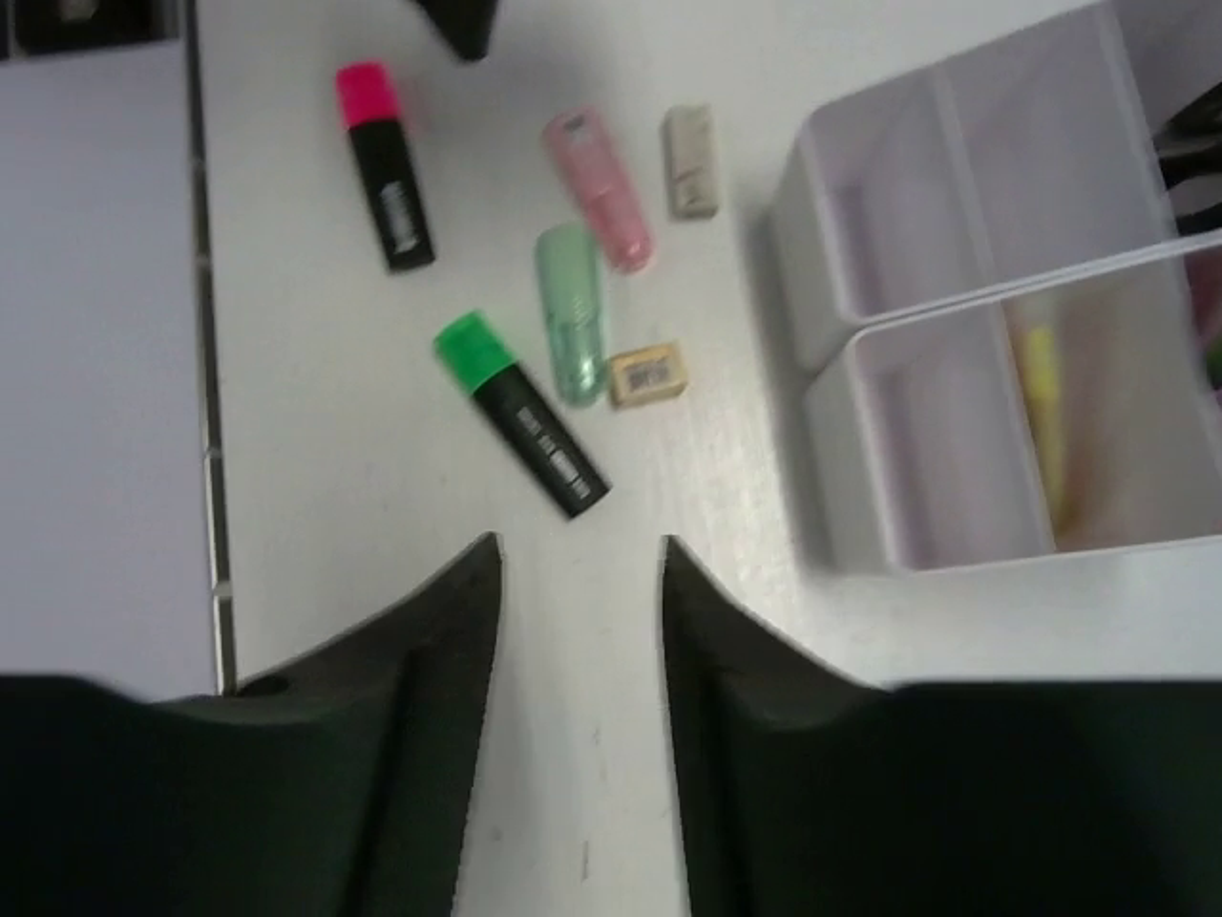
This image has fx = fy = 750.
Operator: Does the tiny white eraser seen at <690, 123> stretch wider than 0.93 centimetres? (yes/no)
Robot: yes
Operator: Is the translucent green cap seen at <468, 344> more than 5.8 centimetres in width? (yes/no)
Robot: no
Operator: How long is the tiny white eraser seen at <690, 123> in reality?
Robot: about 5.8 centimetres
